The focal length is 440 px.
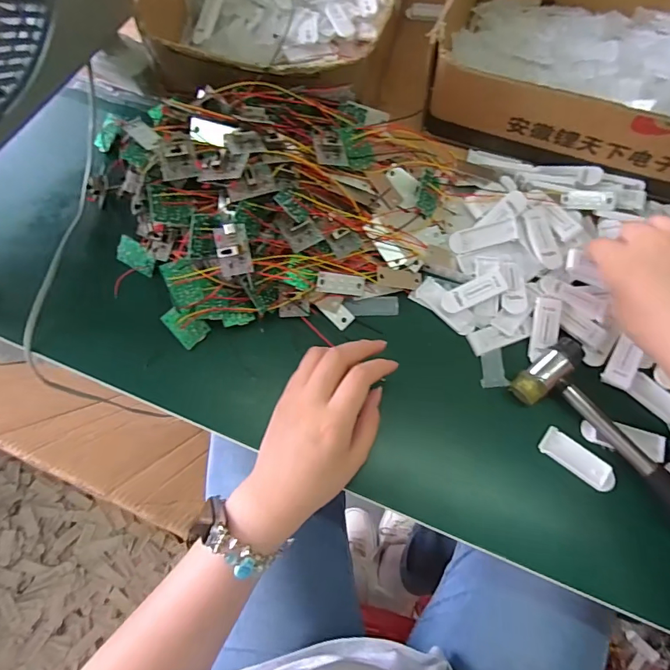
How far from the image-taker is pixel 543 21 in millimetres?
444

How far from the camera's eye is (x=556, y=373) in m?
0.336

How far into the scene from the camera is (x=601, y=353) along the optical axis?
36.3cm

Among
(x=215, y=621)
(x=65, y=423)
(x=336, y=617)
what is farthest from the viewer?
(x=65, y=423)

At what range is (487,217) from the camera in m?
0.386

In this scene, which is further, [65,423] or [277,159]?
[65,423]

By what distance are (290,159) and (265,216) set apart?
0.159 feet

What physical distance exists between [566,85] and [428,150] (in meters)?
0.155

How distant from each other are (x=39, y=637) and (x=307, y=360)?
85.0 cm

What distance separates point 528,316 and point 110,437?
2.005ft

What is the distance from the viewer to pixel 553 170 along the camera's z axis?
39.8cm

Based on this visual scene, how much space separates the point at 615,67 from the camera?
1.349ft

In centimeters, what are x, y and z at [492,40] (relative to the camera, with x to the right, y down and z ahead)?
(15.7, -29.3, 43.7)

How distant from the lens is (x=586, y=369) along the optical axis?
0.361 meters

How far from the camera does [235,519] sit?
0.303 metres

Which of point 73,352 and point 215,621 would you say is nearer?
point 215,621

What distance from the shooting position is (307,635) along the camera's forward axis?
0.468m

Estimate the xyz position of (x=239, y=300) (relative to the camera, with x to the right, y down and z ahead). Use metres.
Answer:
(-0.081, -0.029, 0.374)

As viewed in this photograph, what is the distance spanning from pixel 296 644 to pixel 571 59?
649mm

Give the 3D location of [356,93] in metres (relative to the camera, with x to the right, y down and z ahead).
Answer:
(0.019, -0.215, 0.391)

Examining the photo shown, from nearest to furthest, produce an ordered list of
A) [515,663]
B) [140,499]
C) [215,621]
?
[215,621] → [515,663] → [140,499]

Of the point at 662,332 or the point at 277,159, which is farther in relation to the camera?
the point at 277,159

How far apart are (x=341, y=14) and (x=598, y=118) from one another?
0.284 meters
